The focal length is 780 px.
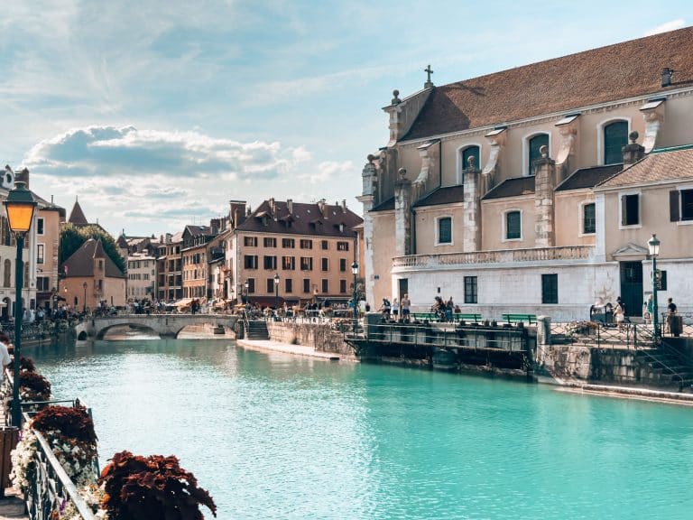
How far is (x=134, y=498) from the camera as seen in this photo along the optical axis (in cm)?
671

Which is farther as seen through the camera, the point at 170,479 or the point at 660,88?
the point at 660,88

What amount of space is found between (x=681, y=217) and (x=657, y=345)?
748 cm

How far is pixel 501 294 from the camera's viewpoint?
137 feet

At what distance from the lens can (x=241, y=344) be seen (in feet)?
204

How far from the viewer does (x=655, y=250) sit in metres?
27.5

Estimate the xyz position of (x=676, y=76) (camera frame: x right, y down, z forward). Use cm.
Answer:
(1860, -1035, 4412)

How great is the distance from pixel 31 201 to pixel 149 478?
227 inches

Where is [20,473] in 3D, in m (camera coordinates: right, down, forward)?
(-3.72, 2.43, 8.91)

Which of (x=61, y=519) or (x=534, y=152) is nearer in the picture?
(x=61, y=519)

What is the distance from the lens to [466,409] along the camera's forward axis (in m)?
28.0

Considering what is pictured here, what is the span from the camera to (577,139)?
46812 millimetres

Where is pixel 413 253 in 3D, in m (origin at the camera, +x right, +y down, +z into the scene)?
(4.41, -0.44, 51.38)

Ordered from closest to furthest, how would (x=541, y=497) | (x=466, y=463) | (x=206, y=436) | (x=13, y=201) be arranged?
(x=13, y=201) < (x=541, y=497) < (x=466, y=463) < (x=206, y=436)

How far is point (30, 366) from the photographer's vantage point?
16078mm

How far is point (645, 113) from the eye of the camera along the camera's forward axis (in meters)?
43.2

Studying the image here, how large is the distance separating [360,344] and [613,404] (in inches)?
730

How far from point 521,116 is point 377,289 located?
15.2 m

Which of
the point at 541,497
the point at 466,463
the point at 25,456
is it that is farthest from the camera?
the point at 466,463

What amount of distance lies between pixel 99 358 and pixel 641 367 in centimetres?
3497

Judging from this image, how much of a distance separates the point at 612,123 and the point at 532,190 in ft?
20.2

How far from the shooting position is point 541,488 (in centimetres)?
1773

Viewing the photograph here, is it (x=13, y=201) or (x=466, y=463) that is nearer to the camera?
(x=13, y=201)
